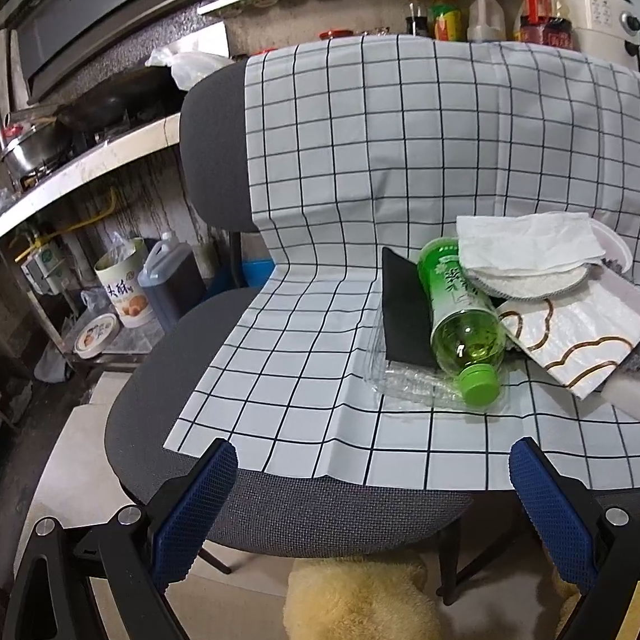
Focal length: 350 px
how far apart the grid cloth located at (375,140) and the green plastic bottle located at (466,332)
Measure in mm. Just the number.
275
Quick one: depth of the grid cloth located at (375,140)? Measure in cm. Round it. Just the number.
38
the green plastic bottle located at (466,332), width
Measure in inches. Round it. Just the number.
2
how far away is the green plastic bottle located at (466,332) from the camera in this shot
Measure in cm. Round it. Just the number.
28
